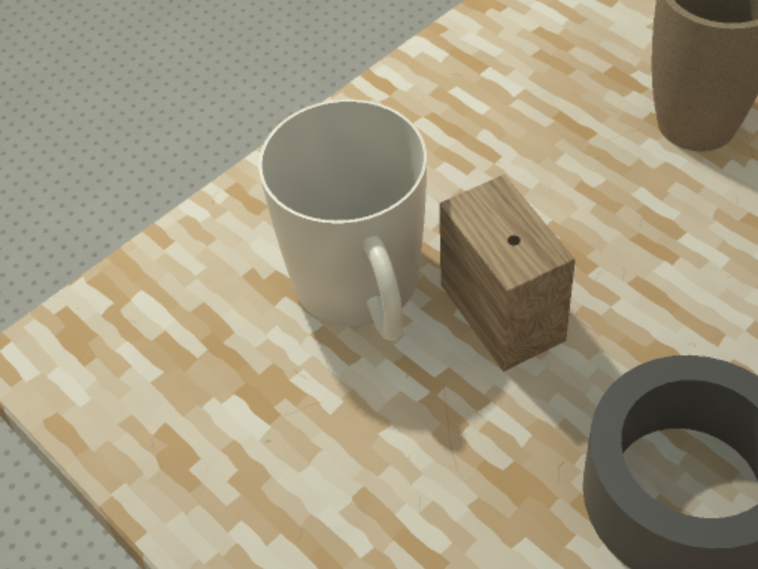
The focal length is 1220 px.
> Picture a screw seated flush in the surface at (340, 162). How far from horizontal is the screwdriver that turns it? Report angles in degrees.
4
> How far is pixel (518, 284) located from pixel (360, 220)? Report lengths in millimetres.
88
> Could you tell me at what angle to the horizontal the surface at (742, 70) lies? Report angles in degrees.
87
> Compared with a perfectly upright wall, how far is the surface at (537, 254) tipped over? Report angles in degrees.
90
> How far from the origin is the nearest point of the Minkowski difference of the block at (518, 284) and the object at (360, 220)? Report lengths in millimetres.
8
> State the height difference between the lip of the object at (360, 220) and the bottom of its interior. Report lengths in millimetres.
98
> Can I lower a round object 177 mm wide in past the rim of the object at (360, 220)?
nope
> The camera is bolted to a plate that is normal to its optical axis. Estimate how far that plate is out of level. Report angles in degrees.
37
